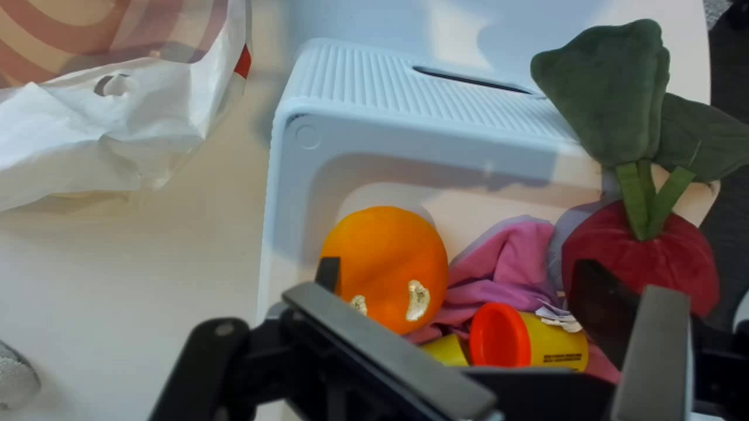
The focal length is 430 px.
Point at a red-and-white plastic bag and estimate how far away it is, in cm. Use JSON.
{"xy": [123, 69], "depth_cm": 28.0}
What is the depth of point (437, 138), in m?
0.240
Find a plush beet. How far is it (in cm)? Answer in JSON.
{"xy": [669, 262], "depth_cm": 22.0}
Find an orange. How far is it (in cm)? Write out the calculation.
Position in the image: (383, 240)
Opposite edges: (335, 227), (443, 299)
Apparent size = sqrt((443 - 335)^2 + (299 - 227)^2) = 130 px
Physical size: about 8.3 cm
Distance = focal length * physical size / apparent size = 430 * 8.3 / 130 = 27.5 cm
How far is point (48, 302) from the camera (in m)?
0.486
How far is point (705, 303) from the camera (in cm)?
22.2
